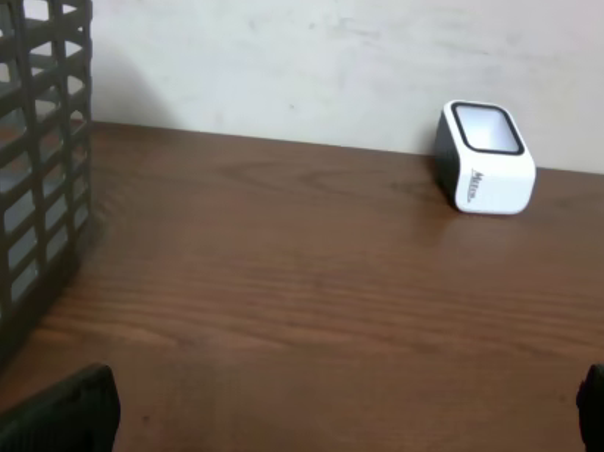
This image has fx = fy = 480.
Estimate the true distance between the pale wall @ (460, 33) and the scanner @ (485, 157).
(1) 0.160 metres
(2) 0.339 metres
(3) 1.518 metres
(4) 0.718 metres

(1)

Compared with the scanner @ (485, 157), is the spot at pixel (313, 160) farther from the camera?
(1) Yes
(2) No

(1)

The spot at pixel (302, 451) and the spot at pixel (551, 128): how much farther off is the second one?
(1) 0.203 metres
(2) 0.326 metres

(2)

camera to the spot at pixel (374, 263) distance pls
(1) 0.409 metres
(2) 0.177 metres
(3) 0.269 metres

(1)

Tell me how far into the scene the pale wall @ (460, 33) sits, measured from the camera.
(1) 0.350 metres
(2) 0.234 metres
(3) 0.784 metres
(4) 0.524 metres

(4)

